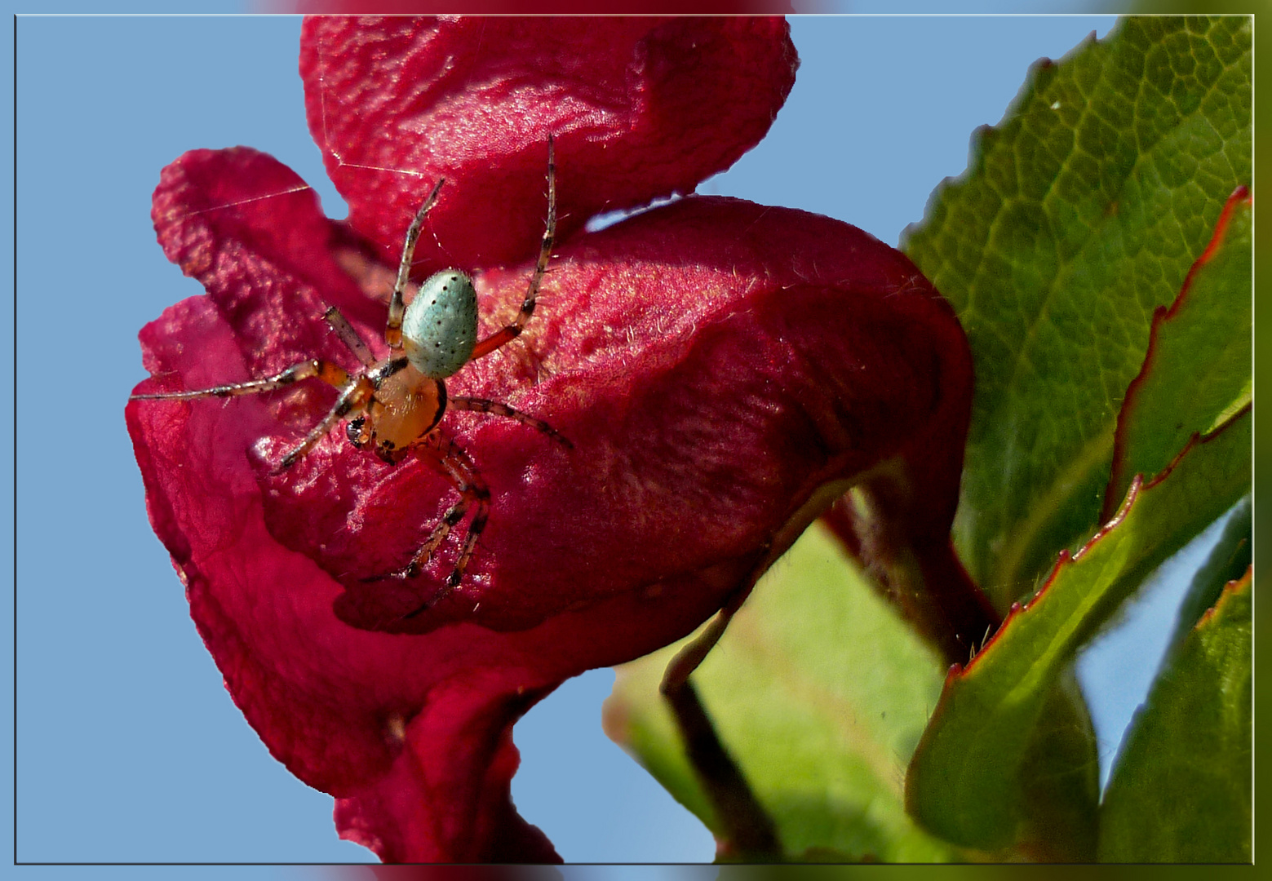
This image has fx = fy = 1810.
lens-to-green leaf at pixel [1080, 267] distance (cm): 6
real distance the point at [1109, 383] to the point at [179, 360] (cm): 3
the point at [1092, 746] depth estimate (cm): 6
depth reading for the spider (cm): 6
the point at [179, 360] depth value (cm): 6
distance from camera to the point at [519, 377] (cm): 6
depth at the point at [1109, 383] (cm): 6
